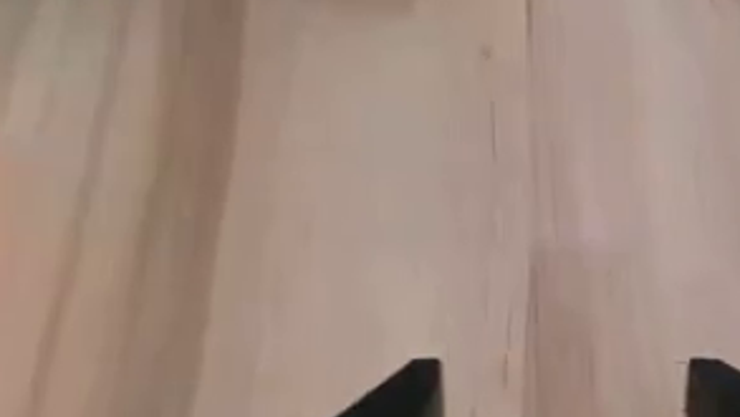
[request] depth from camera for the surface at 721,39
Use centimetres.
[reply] 32.4 centimetres
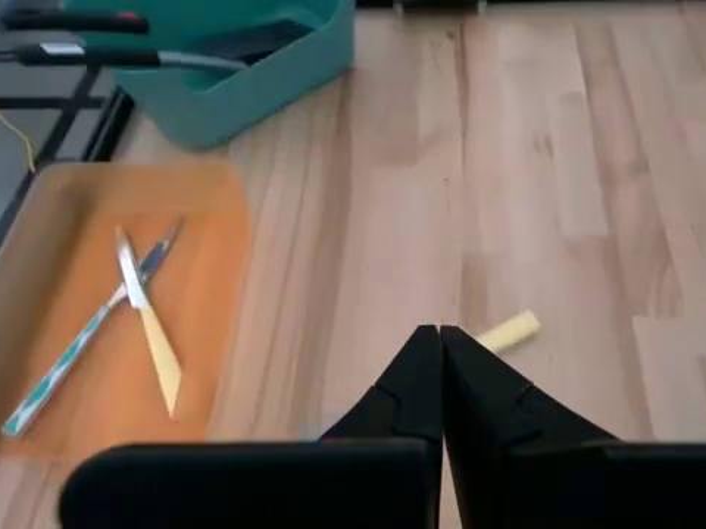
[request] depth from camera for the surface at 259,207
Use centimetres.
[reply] 49.2 centimetres
